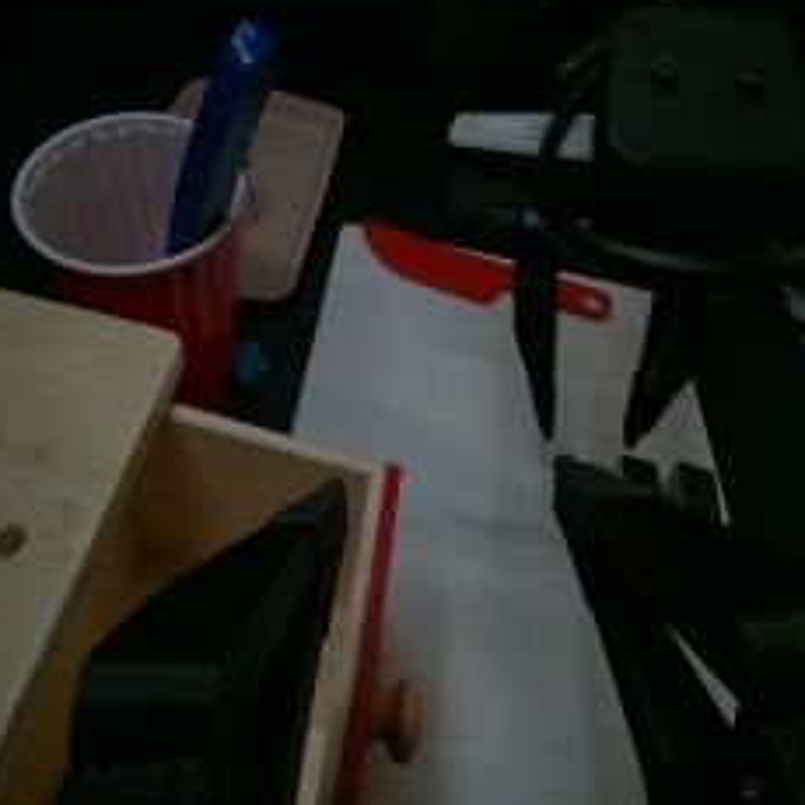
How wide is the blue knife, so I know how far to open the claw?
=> roughly 2.1 centimetres
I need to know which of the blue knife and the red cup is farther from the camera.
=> The red cup, it's more distant.
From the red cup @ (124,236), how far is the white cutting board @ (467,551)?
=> About 22.4 centimetres apart.
